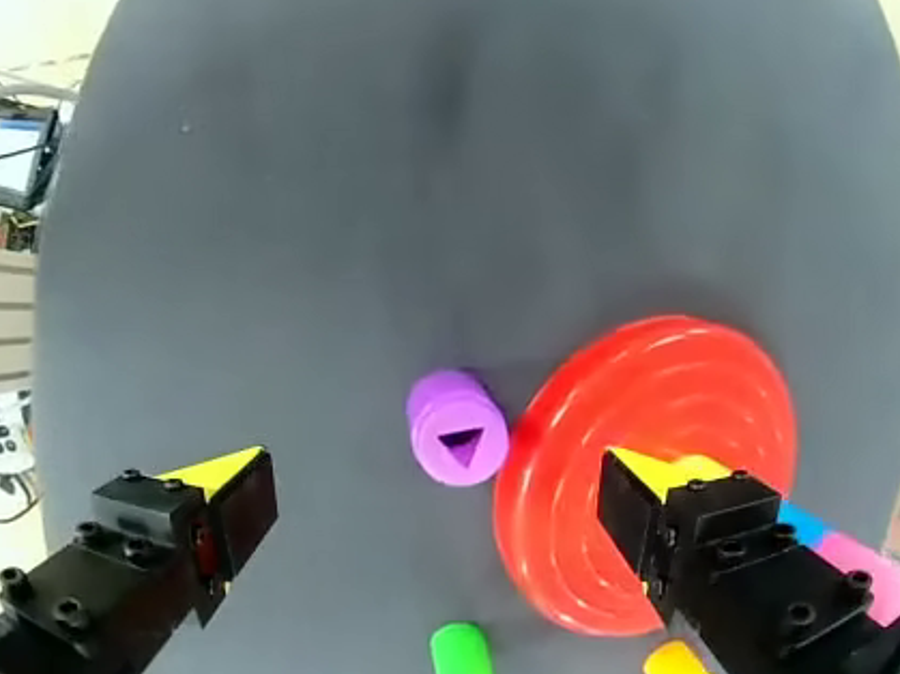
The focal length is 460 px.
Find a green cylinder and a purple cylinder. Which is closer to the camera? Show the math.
Green cylinder: pixel (462, 664), depth ≈ 16.2 cm
Purple cylinder: pixel (458, 423), depth ≈ 13.7 cm
Depths: 13.7 < 16.2
Closer: purple cylinder
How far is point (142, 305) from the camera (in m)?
0.181
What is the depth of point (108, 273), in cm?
18.0
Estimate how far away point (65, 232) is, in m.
0.178
